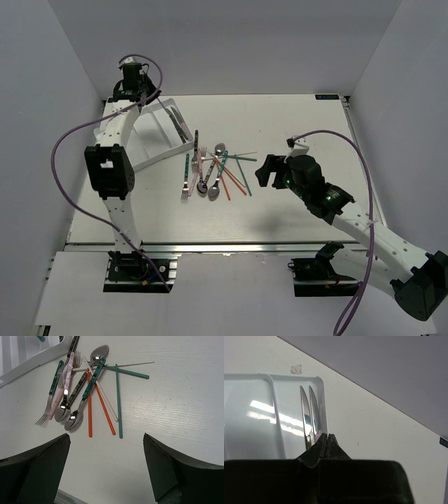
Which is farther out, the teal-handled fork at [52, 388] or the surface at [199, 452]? the teal-handled fork at [52, 388]
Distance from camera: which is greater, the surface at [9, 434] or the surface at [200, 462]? the surface at [9, 434]
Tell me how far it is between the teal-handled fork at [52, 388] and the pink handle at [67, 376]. 6.4 centimeters
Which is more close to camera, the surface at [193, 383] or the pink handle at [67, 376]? the surface at [193, 383]
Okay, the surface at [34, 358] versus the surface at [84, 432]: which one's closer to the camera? the surface at [84, 432]
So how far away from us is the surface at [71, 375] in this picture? 40.3 centimeters
